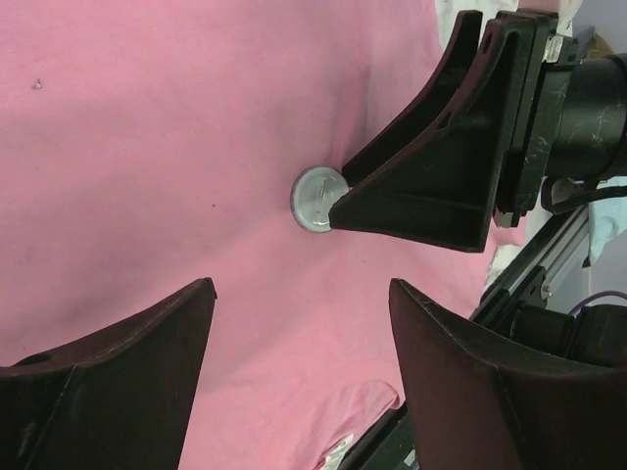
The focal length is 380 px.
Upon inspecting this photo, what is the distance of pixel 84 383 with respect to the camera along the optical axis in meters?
0.068

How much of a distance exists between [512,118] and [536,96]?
1.6 centimetres

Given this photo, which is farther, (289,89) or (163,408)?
(289,89)

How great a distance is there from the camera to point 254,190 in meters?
0.217

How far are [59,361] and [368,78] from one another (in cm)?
25.0

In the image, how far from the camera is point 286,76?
221 mm

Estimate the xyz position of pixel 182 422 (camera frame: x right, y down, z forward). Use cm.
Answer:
(-4.1, 5.6, 11.7)

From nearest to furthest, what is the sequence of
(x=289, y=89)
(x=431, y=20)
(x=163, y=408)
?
(x=163, y=408) → (x=289, y=89) → (x=431, y=20)

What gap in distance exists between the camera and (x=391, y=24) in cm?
27.2

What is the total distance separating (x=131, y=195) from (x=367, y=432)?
0.887 feet

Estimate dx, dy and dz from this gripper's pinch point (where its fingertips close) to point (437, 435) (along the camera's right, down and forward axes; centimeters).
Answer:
(3.6, 2.9, -5.6)

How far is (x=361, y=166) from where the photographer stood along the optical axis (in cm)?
24.9

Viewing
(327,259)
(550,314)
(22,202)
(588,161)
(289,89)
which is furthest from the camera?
(550,314)

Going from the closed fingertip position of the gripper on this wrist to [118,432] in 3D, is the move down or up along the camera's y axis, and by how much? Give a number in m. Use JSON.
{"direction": "down", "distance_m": 0.022}

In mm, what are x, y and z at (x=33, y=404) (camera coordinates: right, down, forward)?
(-42, 24, 56)

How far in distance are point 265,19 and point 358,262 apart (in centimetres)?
16.7

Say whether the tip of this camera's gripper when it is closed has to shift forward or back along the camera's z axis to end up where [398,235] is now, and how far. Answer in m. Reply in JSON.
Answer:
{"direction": "forward", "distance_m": 0.057}

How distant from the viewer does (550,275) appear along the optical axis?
552mm

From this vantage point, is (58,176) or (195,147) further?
(195,147)

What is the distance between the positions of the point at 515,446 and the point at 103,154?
17.8 cm

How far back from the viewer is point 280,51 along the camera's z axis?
0.217 metres

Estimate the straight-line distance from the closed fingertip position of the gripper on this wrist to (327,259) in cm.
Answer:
11.4

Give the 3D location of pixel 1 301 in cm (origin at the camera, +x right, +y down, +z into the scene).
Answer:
(-12.4, 2.4, 15.0)

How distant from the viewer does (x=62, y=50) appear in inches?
6.00

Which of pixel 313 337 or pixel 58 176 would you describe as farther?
pixel 313 337

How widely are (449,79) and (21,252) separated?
225mm

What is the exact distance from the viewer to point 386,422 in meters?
0.343
